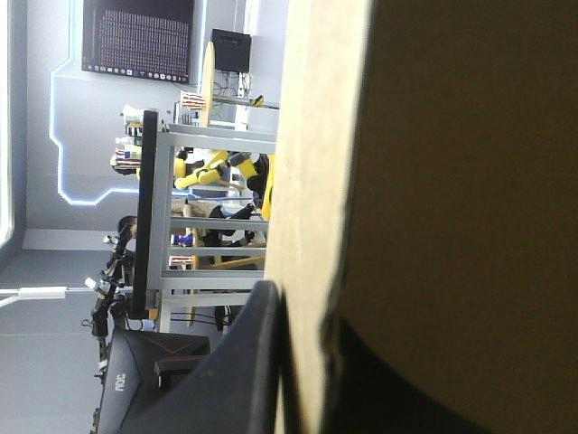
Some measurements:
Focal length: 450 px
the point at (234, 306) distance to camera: 2440 millimetres
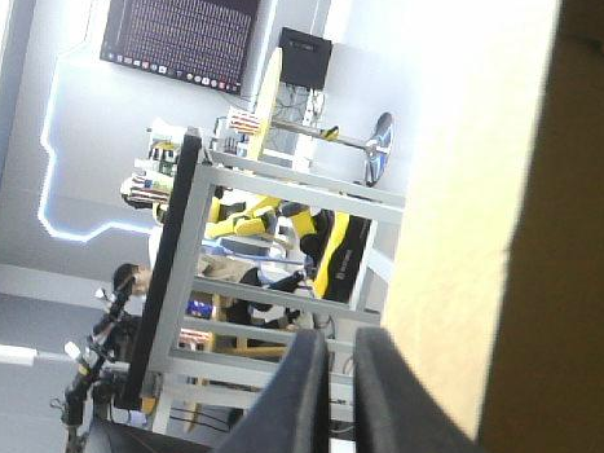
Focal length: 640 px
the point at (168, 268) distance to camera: 1843 millimetres
